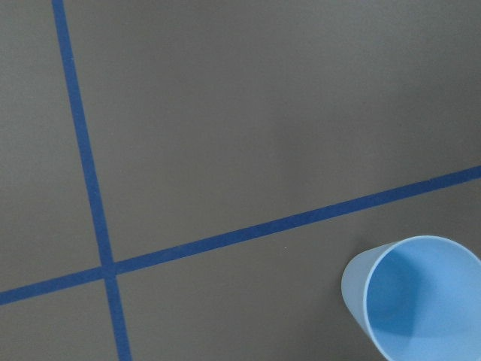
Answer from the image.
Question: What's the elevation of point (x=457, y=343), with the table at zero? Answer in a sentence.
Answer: Its height is 5.0 centimeters.

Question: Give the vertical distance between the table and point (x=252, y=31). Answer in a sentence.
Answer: It's 0.0 centimeters up.

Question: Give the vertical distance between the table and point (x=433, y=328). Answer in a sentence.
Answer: Its height is 3.2 centimeters.

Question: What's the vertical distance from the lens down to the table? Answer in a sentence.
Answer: The camera is at 28.9 centimeters.

